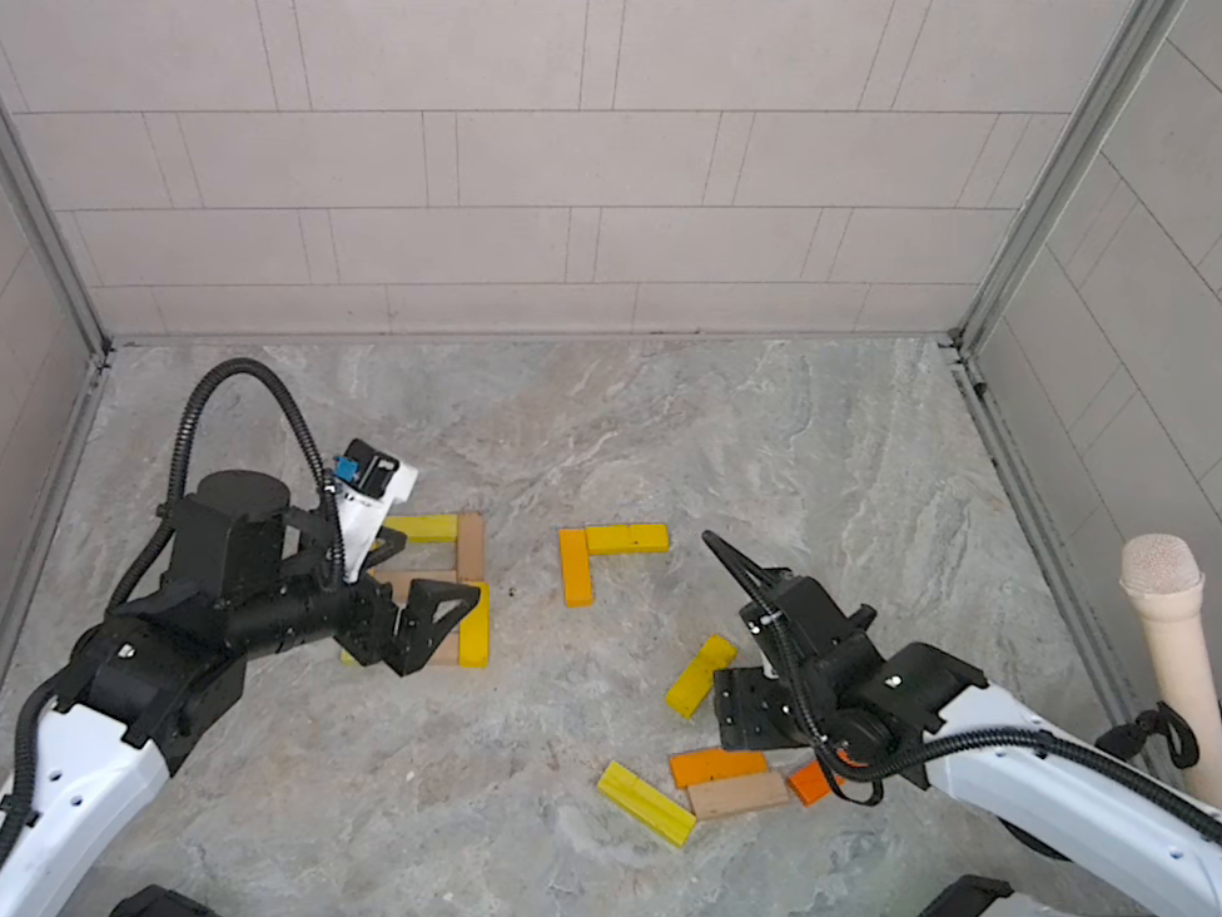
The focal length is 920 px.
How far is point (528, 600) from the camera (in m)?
0.99
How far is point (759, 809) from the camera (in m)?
0.85
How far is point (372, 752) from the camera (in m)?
0.88
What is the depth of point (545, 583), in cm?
99.8
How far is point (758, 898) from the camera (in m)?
0.80
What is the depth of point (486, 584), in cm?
99.8
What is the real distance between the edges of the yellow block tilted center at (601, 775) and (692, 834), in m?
0.09
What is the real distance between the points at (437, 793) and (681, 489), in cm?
44.1
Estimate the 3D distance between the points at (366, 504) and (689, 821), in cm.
44.8
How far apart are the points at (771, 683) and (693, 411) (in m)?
0.46
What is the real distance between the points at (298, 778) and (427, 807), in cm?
12.4
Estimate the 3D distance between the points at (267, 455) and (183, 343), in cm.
24.7
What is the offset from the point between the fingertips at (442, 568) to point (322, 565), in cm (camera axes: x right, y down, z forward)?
-7.8, -1.6, -8.6
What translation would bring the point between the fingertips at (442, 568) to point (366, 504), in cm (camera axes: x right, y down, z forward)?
-4.6, -5.9, -9.6
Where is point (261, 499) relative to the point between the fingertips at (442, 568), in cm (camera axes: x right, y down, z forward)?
-10.1, -6.9, -16.0
